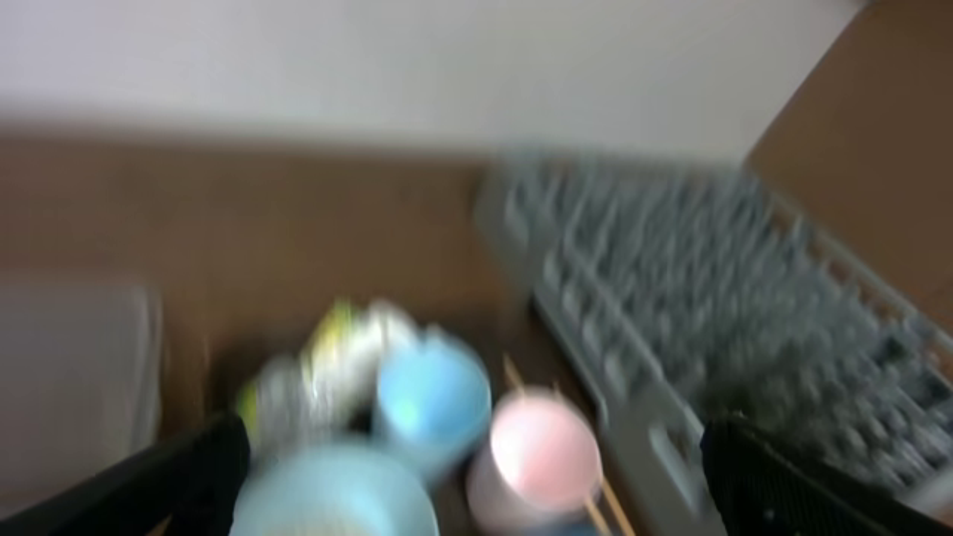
[request] Does shifting the pinkish cup @ (533,481) leftward increase its distance from the gripper?
[reply] No
[request] So if the light-blue cup @ (435,402) were to go to where the pinkish cup @ (533,481) is, what's that move in the camera's left/right, up/down and forward/back?
[reply] Right 6.8 centimeters / down 4.2 centimeters / back 3.6 centimeters
